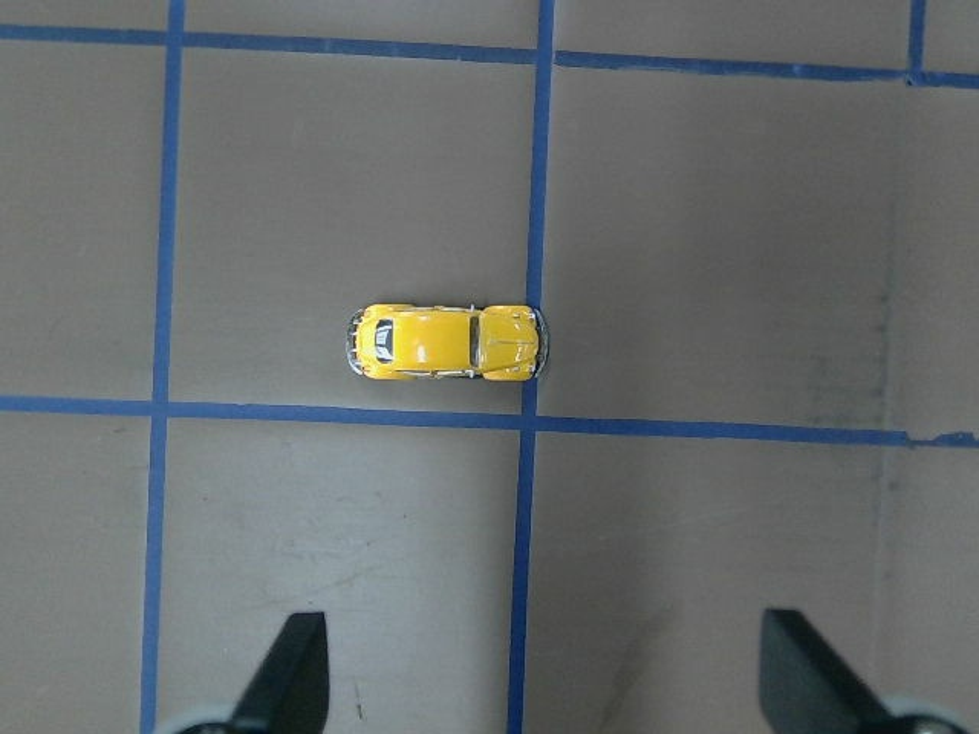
In this picture, how far from the camera is the car?
Close to 42.7cm.
Is the car's width under 3cm?
Nope.
